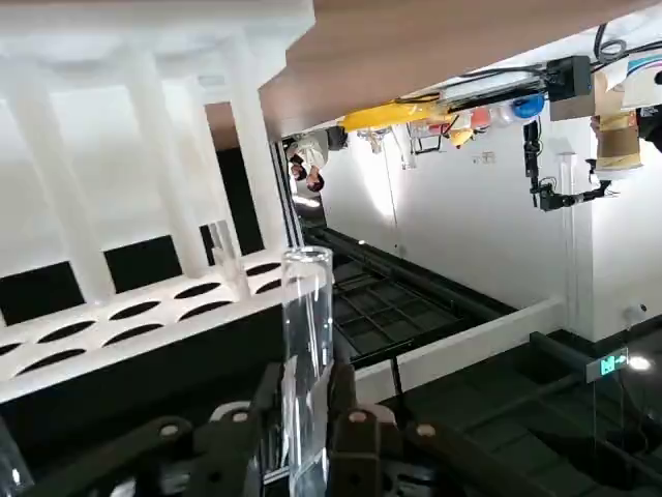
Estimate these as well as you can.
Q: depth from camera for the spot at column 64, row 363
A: ~12.9 centimeters
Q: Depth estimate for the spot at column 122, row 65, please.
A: ~11.6 centimeters
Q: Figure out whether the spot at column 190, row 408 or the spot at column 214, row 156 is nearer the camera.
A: The spot at column 214, row 156
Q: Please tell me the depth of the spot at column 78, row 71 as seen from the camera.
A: ~11.3 centimeters
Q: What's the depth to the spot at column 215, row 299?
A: ~16.9 centimeters
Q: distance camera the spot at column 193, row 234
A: ~14.2 centimeters
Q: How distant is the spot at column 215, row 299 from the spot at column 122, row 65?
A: ~9.2 centimeters
